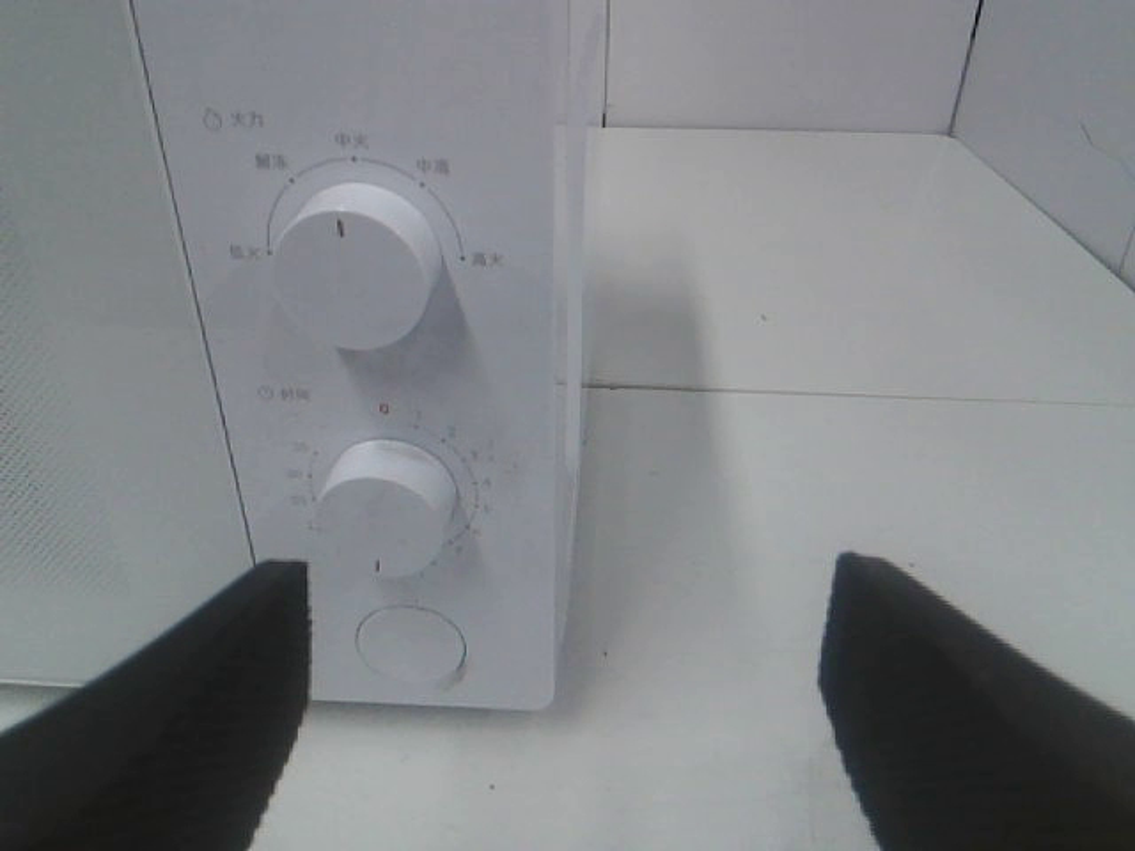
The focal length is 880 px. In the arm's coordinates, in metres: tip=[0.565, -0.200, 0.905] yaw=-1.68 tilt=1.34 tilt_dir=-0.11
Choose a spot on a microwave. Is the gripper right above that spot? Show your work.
Microwave: at (293, 217)
Where the gripper would land: below the picture
Offset right in the picture: about -0.065 m
Offset up in the picture: about 0.124 m
Picture right, in the arm's axes = (cos(yaw), sin(yaw)) = (cos(-1.68), sin(-1.68)) = (-0.109, -0.994)
Picture up, in the arm's axes = (-sin(yaw), cos(yaw)) = (0.994, -0.109)
Move = offset right * picture right + offset up * picture up = -0.065 * (-0.109, -0.994) + 0.124 * (0.994, -0.109) = (0.130, 0.051) m
Target = tip + move = (0.565, -0.200) + (0.130, 0.051) = (0.695, -0.149) m
Length of the move = sqrt(0.130^2 + 0.051^2) = 0.140 m
Lined up (within 0.02 m)? 0.140 >= 0.02, so no
